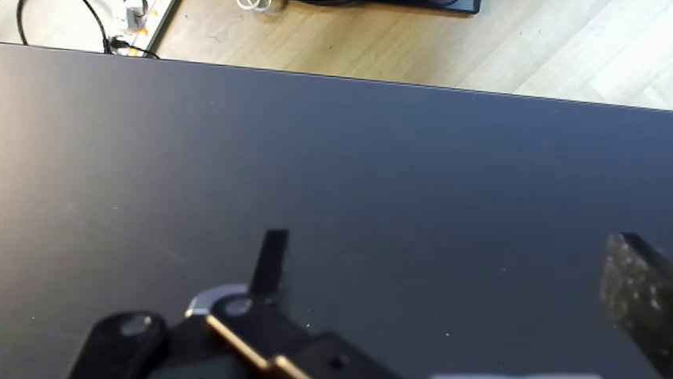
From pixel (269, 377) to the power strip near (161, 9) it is 126.3 cm.
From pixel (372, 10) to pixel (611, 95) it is 55.4 cm.
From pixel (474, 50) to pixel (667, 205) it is 83.3 cm.
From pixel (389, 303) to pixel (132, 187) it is 24.1 cm.
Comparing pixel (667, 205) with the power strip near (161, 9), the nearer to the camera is pixel (667, 205).
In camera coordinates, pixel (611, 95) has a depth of 126.2 cm.
